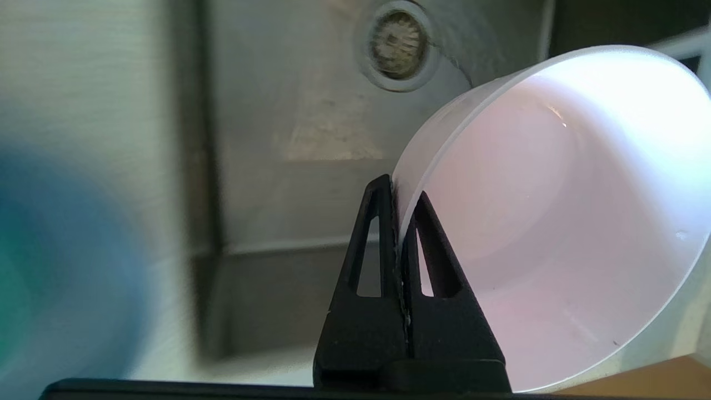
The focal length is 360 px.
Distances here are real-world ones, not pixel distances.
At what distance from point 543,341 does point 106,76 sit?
294mm

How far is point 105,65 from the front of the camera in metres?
0.22

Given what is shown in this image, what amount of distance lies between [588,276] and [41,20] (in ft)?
1.10

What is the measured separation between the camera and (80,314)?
9.38 inches

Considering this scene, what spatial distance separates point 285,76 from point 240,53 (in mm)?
55

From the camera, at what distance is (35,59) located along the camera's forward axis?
20.7 cm

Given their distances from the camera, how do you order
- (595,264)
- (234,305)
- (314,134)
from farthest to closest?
(314,134) → (234,305) → (595,264)

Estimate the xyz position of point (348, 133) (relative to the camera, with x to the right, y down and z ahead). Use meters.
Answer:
(-0.011, -0.094, 0.466)

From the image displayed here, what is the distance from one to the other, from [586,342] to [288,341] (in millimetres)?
218

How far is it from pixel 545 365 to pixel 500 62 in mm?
445

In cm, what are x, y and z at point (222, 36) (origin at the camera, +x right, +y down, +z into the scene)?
(-14.6, -18.3, 38.7)

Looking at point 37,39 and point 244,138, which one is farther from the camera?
point 244,138

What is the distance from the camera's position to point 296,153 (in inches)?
17.65

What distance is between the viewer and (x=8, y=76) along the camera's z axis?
203 millimetres

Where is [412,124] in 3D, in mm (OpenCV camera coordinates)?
(75, -109, 484)

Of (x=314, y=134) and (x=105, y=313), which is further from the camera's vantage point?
(x=314, y=134)

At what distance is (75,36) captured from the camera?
0.701ft

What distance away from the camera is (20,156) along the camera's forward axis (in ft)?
0.69

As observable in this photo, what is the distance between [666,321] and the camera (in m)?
0.48

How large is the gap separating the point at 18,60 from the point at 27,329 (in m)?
0.16

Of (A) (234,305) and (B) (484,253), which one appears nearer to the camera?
(B) (484,253)

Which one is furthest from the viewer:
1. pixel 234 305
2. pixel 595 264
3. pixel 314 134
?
pixel 314 134

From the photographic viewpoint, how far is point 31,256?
0.22m
